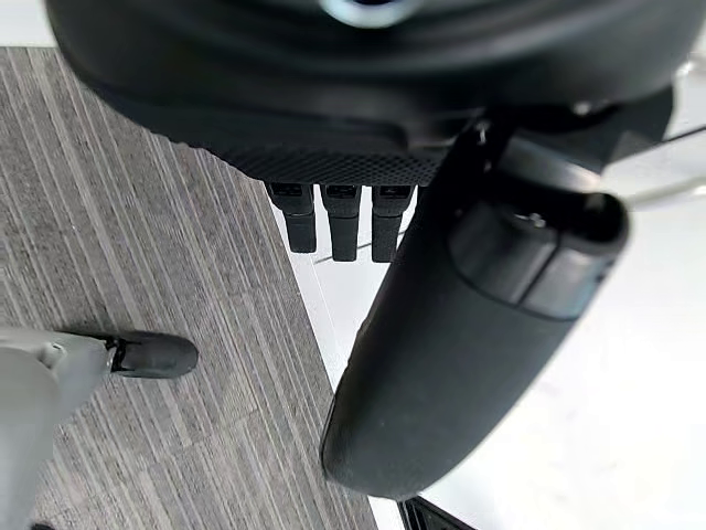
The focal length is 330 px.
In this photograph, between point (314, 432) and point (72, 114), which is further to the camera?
point (314, 432)

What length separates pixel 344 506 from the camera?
0.71 meters

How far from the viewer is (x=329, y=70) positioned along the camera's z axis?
42mm

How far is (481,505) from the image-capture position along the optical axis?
0.44 meters

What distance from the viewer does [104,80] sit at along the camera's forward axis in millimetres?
46

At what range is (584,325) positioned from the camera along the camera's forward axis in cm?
26.3

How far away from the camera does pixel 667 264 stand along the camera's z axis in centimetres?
21.2

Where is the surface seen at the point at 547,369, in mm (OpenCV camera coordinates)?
(160, 81, 300)

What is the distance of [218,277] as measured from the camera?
60.2 centimetres

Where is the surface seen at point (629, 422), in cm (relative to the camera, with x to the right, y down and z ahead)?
(20.3, 11.2, 26.0)

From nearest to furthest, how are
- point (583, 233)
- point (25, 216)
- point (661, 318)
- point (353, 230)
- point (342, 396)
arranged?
point (583, 233), point (342, 396), point (353, 230), point (661, 318), point (25, 216)

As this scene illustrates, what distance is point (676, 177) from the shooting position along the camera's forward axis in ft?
0.64

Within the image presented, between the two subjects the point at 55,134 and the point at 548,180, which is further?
the point at 55,134

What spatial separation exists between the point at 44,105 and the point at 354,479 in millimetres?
694

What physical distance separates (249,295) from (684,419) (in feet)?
1.99

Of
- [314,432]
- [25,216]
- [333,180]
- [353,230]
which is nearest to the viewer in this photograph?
[333,180]

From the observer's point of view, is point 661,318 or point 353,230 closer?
point 353,230

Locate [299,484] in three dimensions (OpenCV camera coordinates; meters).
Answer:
(-0.140, 0.405, 0.656)

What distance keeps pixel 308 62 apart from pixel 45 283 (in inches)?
24.67

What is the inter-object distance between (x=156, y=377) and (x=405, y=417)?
23.88 inches

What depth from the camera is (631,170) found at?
0.694 feet

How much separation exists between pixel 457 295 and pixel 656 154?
237 mm

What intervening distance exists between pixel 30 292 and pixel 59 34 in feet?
1.98
